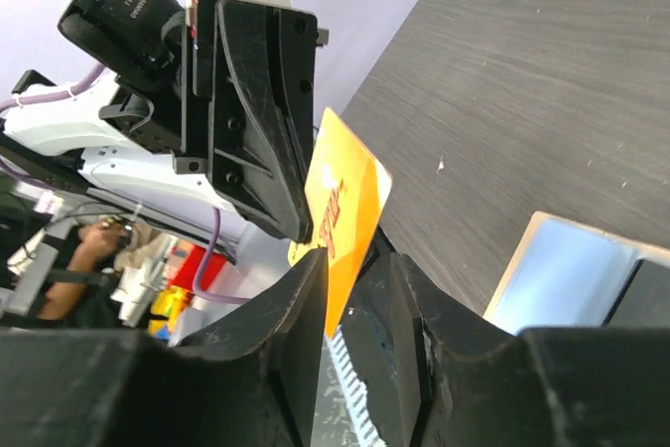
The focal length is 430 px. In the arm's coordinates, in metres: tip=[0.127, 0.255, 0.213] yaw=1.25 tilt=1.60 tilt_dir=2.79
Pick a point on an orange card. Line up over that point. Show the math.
Orange card: at (347, 181)
Where the gripper would land: (620, 390)
Offset right in the image ≈ 0.004 m
Offset up in the image ≈ 0.031 m
Image right, in the arm's axes = (cos(yaw), sin(yaw)) = (cos(1.25), sin(1.25)) = (0.315, 0.949)
Image up, in the arm's axes = (-sin(yaw), cos(yaw)) = (-0.949, 0.315)
Move = offset right × image right + offset up × image up = 0.004 × (0.315, 0.949) + 0.031 × (-0.949, 0.315) = (-0.028, 0.014) m
Target = tip + move = (0.127, 0.255) + (-0.028, 0.014) = (0.099, 0.269) m
Distance to move = √((-0.028)² + 0.014²) = 0.031 m
Already lined up (within 0.02 m)? 0.031 ≥ 0.02, so no
